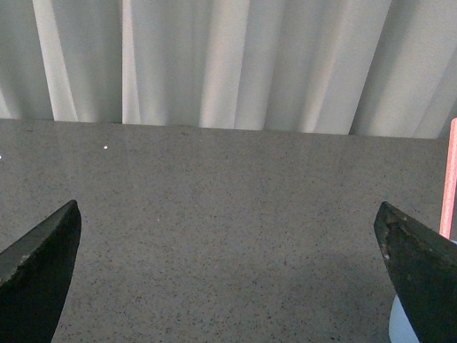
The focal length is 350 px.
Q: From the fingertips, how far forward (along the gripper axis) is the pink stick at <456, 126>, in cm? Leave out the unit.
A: 20.6
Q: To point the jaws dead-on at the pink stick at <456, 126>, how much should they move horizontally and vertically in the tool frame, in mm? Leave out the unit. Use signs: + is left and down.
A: [-234, 80]
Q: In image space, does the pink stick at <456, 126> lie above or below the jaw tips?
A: above
